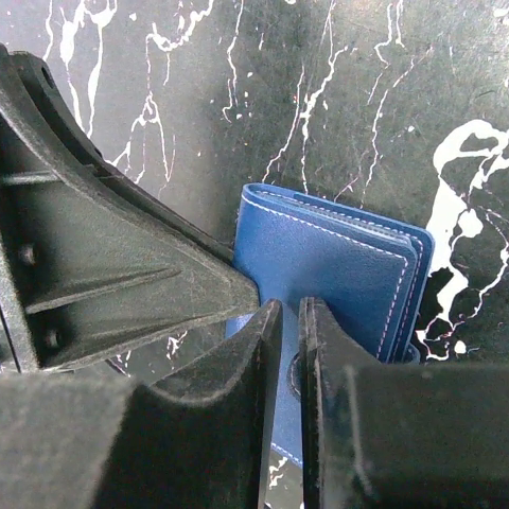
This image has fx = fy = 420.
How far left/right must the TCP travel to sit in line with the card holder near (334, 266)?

right: 15 mm

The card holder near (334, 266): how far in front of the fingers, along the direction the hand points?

7 mm

